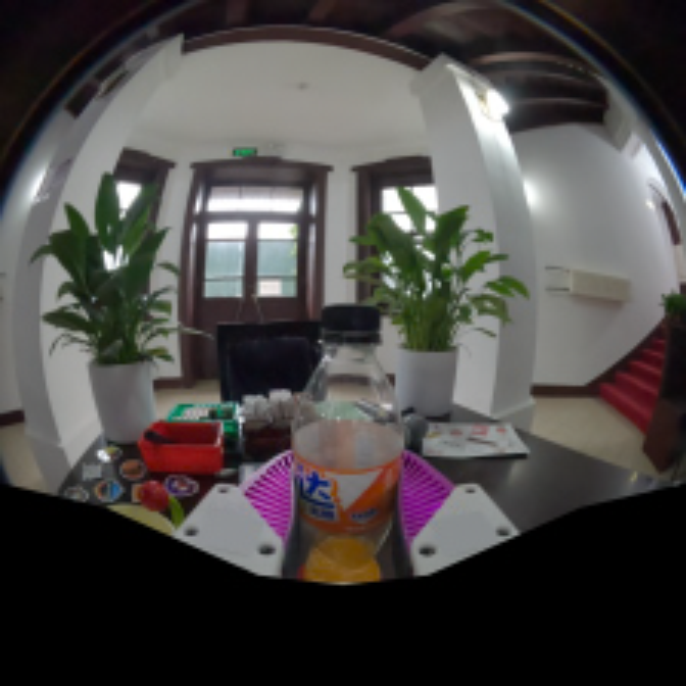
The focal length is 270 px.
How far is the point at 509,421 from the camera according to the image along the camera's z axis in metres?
1.151

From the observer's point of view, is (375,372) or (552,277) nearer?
(375,372)

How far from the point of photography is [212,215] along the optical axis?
10.018 feet

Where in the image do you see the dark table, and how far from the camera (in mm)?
(552, 476), 280 mm

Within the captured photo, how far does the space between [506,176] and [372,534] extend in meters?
1.722

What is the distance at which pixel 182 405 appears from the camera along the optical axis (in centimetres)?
47.1

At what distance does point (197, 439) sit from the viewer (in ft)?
1.280

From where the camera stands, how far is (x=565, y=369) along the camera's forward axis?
2206 mm

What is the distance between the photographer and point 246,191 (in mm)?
3153

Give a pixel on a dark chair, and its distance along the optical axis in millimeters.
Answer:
(271, 362), 934 millimeters

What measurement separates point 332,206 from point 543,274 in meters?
2.714

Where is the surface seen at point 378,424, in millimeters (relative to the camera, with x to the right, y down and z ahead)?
(13, 31, 97)

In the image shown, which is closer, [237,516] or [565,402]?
[237,516]

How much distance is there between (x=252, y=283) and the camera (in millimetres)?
3382

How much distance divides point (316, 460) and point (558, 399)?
3250 millimetres

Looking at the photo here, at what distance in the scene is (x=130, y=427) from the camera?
36.3 centimetres

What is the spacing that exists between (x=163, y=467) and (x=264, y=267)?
341.3 cm

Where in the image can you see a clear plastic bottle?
(344, 467)

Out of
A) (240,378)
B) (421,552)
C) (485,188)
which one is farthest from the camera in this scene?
(485,188)

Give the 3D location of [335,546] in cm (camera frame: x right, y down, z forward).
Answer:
(-0.5, 10.1, 10.3)
